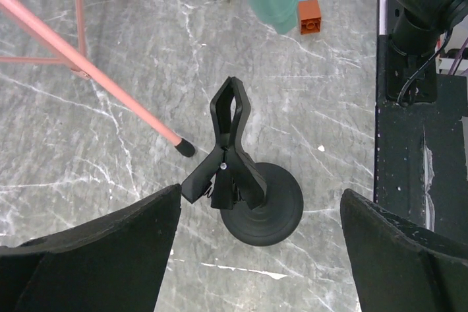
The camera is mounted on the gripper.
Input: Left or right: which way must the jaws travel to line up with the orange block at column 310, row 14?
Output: Right.
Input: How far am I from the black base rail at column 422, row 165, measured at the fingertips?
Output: 30.8 centimetres.
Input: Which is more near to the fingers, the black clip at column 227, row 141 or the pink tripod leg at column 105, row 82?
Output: The black clip.
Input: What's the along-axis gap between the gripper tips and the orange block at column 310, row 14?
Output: 36.9 centimetres.
